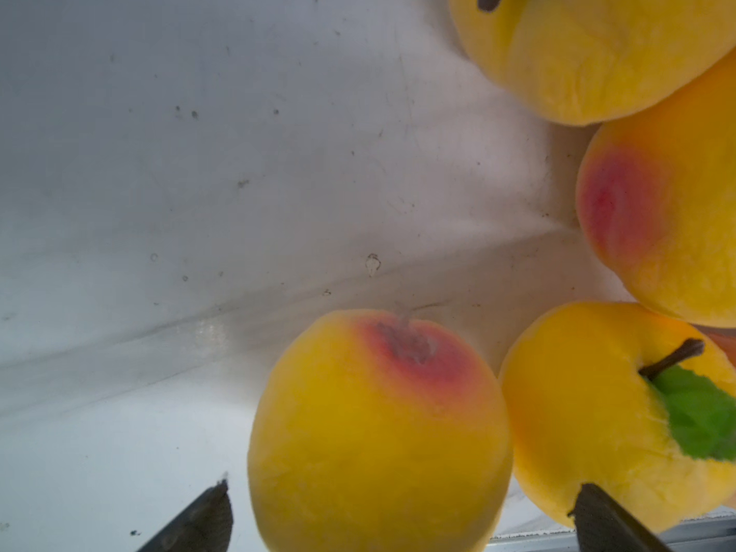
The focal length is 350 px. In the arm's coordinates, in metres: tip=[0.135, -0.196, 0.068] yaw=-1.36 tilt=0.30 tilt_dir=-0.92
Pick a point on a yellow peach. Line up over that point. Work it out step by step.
Yellow peach: pixel (380, 457)
Spot straight below the gripper: (391, 498)
Error right in the image: about -0.004 m
Error up in the image: about 0.023 m
Image right, in the arm's axes = (cos(yaw), sin(yaw)) = (cos(-1.36), sin(-1.36)) = (0.209, -0.978)
Image up, in the arm's axes = (-sin(yaw), cos(yaw)) = (0.978, 0.209)
Move = error right * image right + error up * image up = -0.004 * (0.209, -0.978) + 0.023 * (0.978, 0.209) = (0.022, 0.009) m
New position = tip + move = (0.135, -0.196) + (0.022, 0.009) = (0.157, -0.187) m
Distance to move = sqrt(0.022^2 + 0.009^2) = 0.024 m
Lined up already (within 0.02 m)? 0.024 >= 0.02, so no
